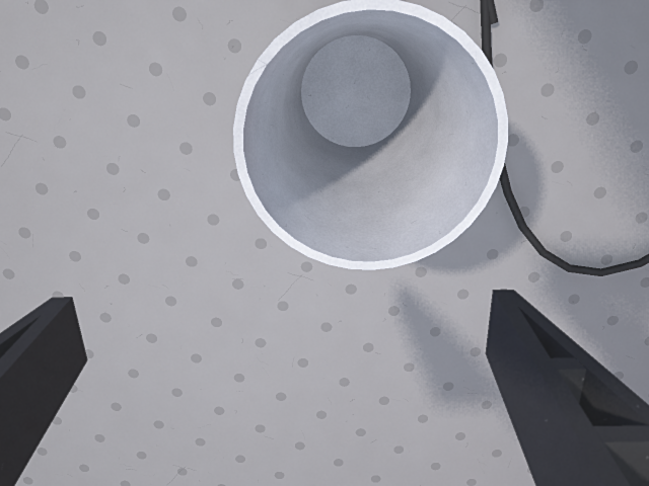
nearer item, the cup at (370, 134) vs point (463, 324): the cup at (370, 134)
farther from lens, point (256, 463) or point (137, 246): point (256, 463)
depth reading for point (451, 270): 317 mm
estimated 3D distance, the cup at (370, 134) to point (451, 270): 91 mm
